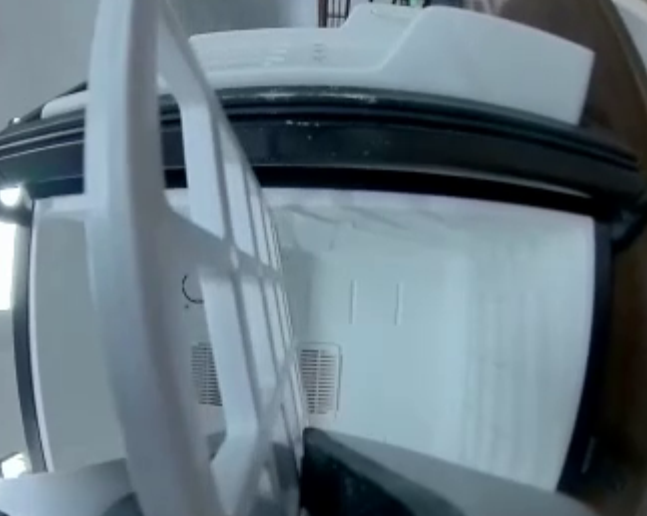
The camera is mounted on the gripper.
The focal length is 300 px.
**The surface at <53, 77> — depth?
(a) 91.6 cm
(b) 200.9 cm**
(b) 200.9 cm

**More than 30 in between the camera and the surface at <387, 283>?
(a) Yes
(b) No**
(b) No

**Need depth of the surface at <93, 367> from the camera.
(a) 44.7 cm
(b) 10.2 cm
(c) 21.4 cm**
(c) 21.4 cm

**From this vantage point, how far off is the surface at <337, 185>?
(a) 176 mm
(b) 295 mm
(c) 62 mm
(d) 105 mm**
(a) 176 mm

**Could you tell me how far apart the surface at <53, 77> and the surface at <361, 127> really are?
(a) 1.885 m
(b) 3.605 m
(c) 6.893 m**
(b) 3.605 m

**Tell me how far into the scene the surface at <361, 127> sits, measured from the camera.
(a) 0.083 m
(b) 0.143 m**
(b) 0.143 m

